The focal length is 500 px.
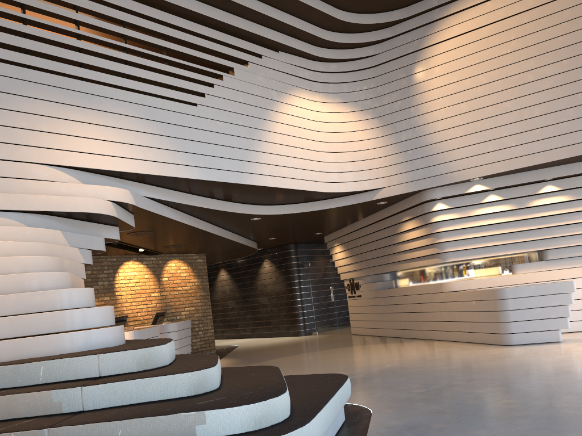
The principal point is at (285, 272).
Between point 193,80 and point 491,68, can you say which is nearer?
point 193,80

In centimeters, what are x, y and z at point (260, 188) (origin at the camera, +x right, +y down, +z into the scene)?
(-38, -131, 779)

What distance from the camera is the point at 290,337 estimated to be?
1449 cm

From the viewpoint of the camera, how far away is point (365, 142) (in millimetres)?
8923

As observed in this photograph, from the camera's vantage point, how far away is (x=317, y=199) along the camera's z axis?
9.27m

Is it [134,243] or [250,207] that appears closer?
[250,207]

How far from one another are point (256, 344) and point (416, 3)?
8776 millimetres

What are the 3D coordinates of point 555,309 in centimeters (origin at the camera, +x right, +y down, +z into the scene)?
(409, 56, 759)

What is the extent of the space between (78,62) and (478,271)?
726 centimetres

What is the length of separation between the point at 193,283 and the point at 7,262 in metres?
8.12

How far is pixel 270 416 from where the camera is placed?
303 centimetres

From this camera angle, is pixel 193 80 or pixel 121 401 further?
pixel 193 80

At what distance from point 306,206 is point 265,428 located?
6706 mm

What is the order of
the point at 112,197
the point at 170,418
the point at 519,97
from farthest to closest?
the point at 519,97
the point at 112,197
the point at 170,418

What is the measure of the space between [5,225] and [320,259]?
991cm

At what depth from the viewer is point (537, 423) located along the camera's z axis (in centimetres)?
371

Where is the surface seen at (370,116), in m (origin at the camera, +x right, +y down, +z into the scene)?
(1.51, -2.78, 8.92)

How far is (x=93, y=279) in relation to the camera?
423 inches

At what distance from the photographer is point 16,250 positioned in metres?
4.74

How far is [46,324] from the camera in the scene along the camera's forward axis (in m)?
4.01

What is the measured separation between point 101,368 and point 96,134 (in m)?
3.37

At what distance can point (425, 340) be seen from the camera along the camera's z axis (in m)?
9.75

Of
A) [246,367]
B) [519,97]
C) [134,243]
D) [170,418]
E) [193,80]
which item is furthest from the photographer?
[134,243]
